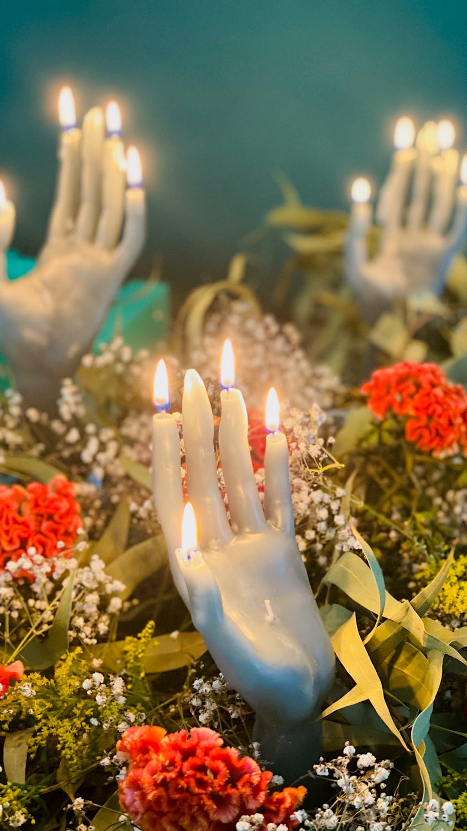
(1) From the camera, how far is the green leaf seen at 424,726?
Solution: Roughly 53.8 centimetres
